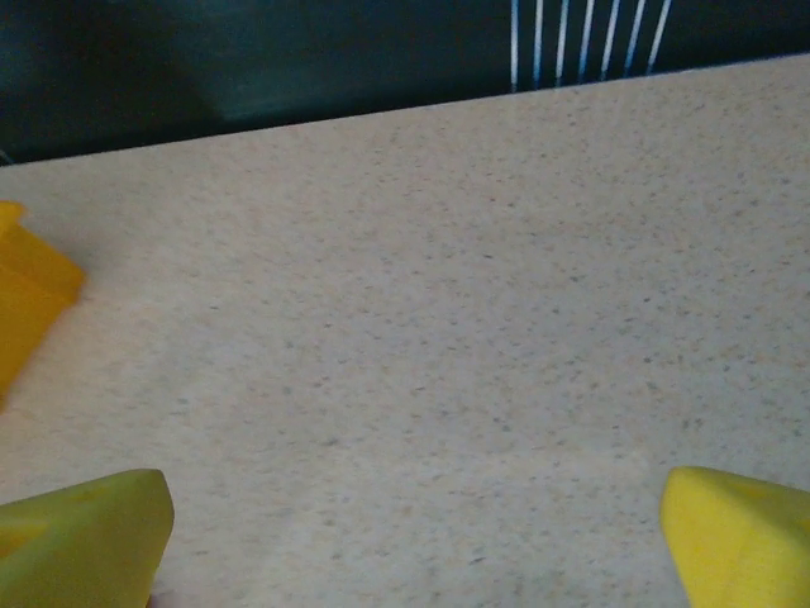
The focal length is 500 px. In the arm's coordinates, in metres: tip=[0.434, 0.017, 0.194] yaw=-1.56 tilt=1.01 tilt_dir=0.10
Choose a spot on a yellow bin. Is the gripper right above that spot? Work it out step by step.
Yellow bin: pixel (41, 281)
Going straight down, the gripper lands at: (470, 564)
Offset right in the picture ≈ -0.293 m
Offset up in the picture ≈ 0.184 m
Picture right, in the arm's axes = (cos(yaw), sin(yaw)) = (cos(-1.56), sin(-1.56)) = (0.011, -1.000)
Picture up, in the arm's axes = (-sin(yaw), cos(yaw)) = (1.000, 0.011)
Move = offset right * picture right + offset up * picture up = -0.293 * (0.011, -1.000) + 0.184 * (1.000, 0.011) = (0.181, 0.295) m
Target = tip + move = (0.434, 0.017) + (0.181, 0.295) = (0.615, 0.312) m
Length of the move = sqrt(0.181^2 + 0.295^2) = 0.346 m
Lined up (within 0.02 m)? 0.346 >= 0.02, so no
